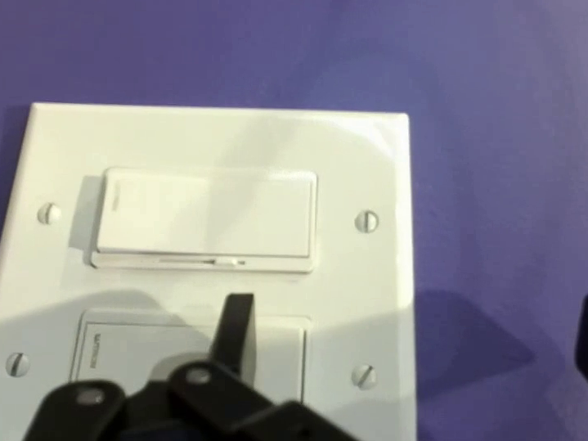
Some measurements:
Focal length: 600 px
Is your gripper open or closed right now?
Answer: It looks open
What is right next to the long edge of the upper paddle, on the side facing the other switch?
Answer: A small slider
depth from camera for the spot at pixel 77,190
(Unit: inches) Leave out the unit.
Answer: 7.4
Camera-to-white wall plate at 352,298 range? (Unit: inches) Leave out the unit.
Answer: 6.7
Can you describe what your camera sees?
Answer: I see a white switch plate with two wide paddle switches, fixed to a purple wall with slotted screws. The upper switch has a small slider along its lower edge. Dark gripper parts reach in from the bottom and right edges, and shadows fall across the plate and the wall.
